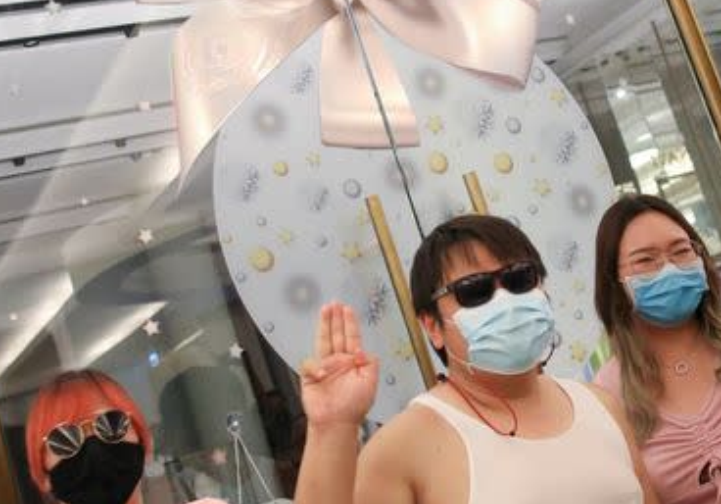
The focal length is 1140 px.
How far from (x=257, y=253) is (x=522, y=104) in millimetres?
836

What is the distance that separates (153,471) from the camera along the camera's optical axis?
2.37 m

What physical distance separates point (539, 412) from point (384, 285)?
0.95 meters

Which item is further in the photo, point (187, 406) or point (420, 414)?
point (187, 406)

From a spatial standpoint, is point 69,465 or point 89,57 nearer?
point 69,465

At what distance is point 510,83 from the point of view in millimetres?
3009

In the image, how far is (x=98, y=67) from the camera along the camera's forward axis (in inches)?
105

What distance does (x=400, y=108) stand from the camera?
2.88 meters

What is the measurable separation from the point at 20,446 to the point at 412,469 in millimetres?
988

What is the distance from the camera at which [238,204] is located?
2681 millimetres

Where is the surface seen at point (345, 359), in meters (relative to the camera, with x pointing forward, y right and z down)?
(1.62, -0.02, 0.15)

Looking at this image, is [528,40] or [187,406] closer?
[187,406]

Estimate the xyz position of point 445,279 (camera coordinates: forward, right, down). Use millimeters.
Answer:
(1833, 138, 44)

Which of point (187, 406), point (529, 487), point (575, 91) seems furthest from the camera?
point (575, 91)

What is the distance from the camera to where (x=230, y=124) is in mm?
2729

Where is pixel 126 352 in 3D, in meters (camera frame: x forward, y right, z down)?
(2.52, -0.49, 0.21)

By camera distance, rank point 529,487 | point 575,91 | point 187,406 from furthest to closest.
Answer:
point 575,91 → point 187,406 → point 529,487

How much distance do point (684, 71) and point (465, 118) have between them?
2.37ft

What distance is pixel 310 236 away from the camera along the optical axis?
8.95 ft

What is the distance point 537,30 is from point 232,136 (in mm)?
916

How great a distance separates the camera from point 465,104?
295cm

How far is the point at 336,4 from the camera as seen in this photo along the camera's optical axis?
9.54 feet

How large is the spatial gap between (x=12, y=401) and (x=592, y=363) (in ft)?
4.33
